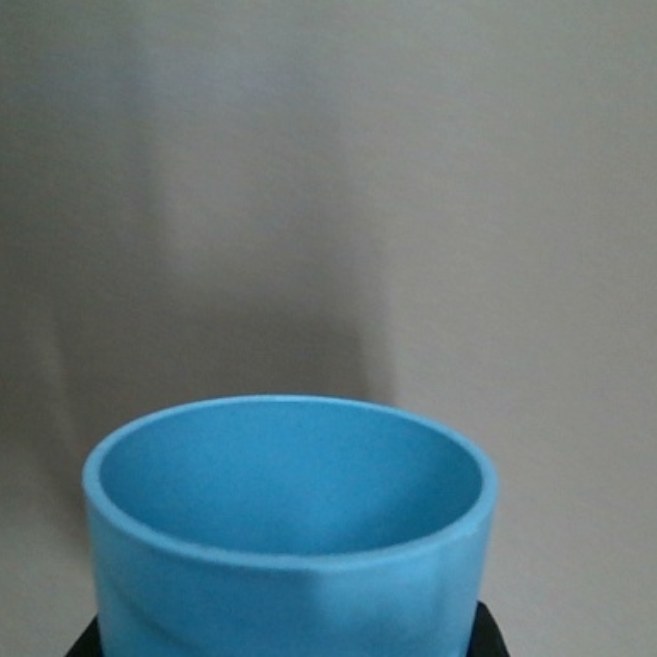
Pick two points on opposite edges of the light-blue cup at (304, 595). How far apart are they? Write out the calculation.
Actual size ≈ 6.9 cm
Opposite edges: (97, 595), (477, 595)
Size in the image = 477 − 97 = 380 px
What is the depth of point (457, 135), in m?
0.185
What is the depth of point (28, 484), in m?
0.177
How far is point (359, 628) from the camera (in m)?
0.105
